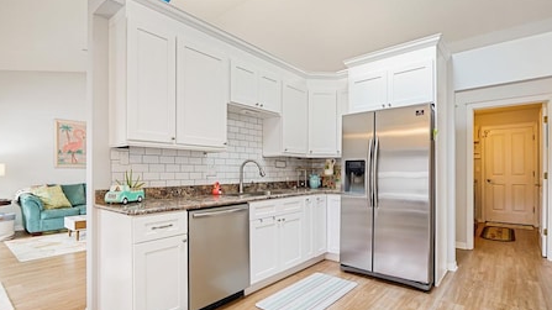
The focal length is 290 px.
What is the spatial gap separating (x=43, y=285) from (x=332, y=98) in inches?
157

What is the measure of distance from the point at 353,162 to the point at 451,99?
1494mm

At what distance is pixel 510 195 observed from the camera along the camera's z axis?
5.85m

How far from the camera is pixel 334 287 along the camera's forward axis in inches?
113

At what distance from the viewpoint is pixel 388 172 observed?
9.83ft

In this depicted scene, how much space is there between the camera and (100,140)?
7.77ft

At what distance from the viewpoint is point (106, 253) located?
7.10ft

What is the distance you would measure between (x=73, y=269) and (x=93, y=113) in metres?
2.34

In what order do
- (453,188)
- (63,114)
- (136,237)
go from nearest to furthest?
(136,237), (453,188), (63,114)

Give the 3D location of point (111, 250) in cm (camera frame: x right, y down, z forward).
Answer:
(-118, 69, 210)

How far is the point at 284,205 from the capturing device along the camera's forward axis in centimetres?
309

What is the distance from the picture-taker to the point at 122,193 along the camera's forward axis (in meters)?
2.24

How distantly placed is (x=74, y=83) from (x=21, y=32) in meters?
2.22

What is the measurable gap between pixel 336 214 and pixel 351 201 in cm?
46

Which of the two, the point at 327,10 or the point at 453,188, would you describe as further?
the point at 327,10

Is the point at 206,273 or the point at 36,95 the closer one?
the point at 206,273

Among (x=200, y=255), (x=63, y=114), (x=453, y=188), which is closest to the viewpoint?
(x=200, y=255)

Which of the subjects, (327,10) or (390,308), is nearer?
(390,308)

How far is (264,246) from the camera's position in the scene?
285cm

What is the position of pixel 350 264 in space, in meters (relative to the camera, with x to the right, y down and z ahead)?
(0.85, 1.27, 3.22)

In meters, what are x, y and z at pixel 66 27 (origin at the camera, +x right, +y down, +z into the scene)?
(-3.16, -1.89, 4.65)

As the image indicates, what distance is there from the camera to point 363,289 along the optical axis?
281 centimetres

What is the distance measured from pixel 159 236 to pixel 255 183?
1826 mm
